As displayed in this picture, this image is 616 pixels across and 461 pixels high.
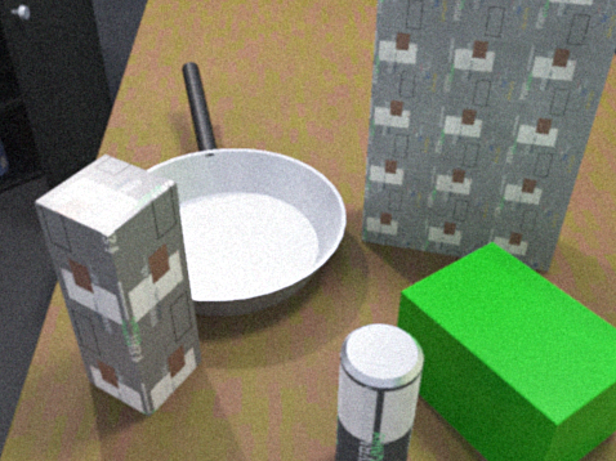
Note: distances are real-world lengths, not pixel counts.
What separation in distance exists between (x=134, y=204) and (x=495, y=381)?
278 mm

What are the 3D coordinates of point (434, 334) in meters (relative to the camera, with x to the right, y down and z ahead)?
(0.096, 0.079, 0.538)

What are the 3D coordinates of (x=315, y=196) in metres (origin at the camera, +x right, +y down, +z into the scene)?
(0.008, -0.037, 0.760)

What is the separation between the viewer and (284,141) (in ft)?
2.93

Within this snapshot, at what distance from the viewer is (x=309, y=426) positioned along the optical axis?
0.57 m

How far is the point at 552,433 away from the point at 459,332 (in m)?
0.09

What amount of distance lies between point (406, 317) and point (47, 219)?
0.28 m

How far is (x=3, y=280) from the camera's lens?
63.46 inches

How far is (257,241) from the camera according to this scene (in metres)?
0.74

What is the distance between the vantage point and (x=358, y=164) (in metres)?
0.85

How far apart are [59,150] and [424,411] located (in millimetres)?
1298

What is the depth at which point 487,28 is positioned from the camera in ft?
1.88

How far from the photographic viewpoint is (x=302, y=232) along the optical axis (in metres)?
0.75

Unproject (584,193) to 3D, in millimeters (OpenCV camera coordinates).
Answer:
(313, -42, 809)

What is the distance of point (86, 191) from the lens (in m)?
0.48

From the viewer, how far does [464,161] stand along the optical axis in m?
0.65
